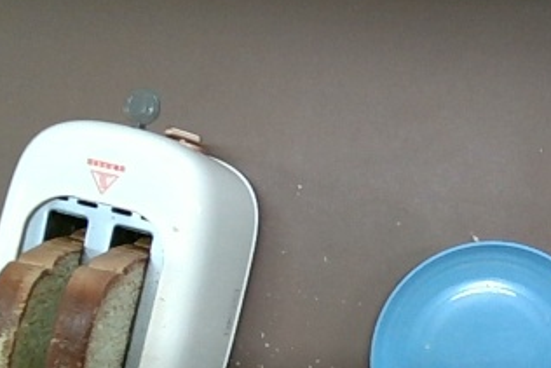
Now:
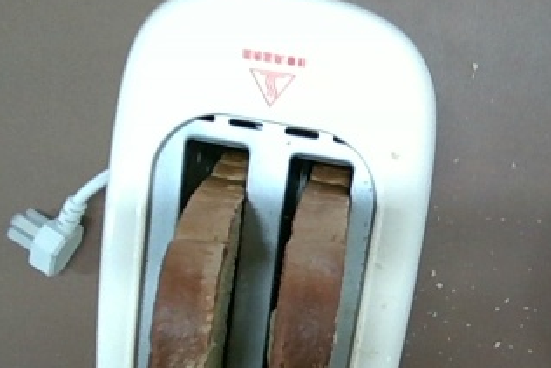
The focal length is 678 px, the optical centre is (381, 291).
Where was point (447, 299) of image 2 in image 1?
[272, 356]
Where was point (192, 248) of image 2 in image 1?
[21, 266]
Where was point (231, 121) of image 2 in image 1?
[78, 201]
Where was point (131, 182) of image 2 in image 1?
[10, 235]
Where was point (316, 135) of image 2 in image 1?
[130, 213]
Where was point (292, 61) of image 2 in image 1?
[116, 168]
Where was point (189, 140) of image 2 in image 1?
[51, 211]
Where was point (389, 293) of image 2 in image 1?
[168, 318]
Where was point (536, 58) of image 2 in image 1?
[344, 184]
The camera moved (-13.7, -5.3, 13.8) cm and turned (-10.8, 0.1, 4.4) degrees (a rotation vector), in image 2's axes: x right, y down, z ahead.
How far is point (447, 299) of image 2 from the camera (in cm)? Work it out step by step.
Match in image 1: (272, 356)
Lens distortion: small
Without the rotation = (272, 356) rotated by (10.8, -0.1, -4.4) degrees = (271, 236)
Shift in x = 271 - 447 = -176 px
Pixels from centre = 271 - 381 = -110 px
Depth = (focal length · move right - pixels from centre · move ahead) / shift = (678 · (-13.7) - (-110) · 13.8) / (-176) = (-9288.6 - (-1518)) / (-176) = -7770.6 / (-176) = 44.2 cm
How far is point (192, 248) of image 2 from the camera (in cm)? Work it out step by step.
Match in image 1: (21, 266)
Lens distortion: small
Without the rotation = (21, 266) rotated by (10.8, -0.1, -4.4) degrees = (6, 164)
Shift in x = 6 - 192 = -186 px
Pixels from centre = 6 - 381 = -375 px
Depth = (focal length · move right - pixels from centre · move ahead) / shift = (678 · (-13.7) - (-375) · 13.8) / (-186) = (-9288.6 - (-5175)) / (-186) = -4113.6 / (-186) = 22.1 cm
